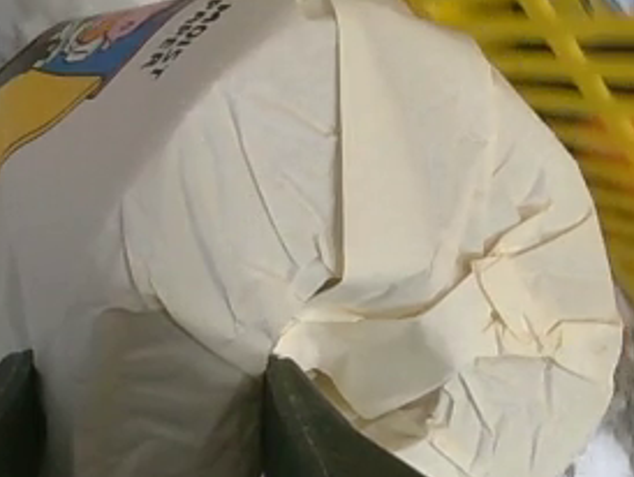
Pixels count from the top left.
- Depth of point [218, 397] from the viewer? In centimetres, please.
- 12.3 centimetres
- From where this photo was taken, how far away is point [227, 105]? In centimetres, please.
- 12.4 centimetres
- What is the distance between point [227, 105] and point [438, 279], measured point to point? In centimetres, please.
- 4.4 centimetres
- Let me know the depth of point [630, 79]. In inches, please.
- 9.5 inches
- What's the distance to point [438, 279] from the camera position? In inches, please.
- 5.7 inches
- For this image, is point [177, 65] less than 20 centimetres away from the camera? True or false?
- true
